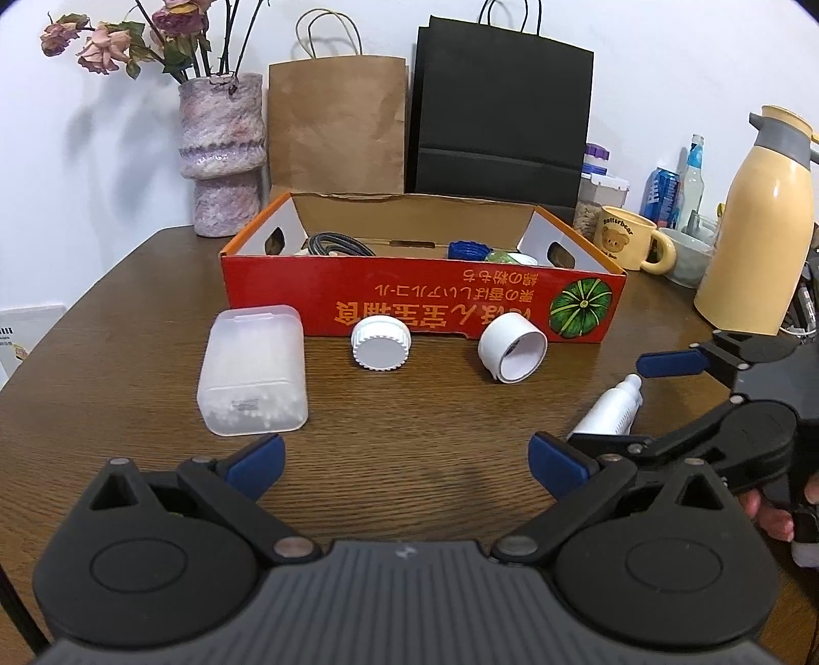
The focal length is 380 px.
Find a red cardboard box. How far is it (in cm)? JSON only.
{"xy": [569, 296], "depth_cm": 28.7}
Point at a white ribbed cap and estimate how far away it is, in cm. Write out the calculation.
Pixel: (382, 340)
Edges: (351, 343), (410, 343)
Apparent size = 410 - 351 = 59 px
Physical size ~ 3.9 cm
Distance = focal length * physical size / apparent size = 380 * 3.9 / 59 = 25.1 cm
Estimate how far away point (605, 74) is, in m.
0.503
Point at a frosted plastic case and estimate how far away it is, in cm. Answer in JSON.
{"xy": [251, 379], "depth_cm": 19.5}
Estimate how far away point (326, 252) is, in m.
0.356
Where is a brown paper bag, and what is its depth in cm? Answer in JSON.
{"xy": [333, 111], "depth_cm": 46.6}
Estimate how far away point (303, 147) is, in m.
0.490
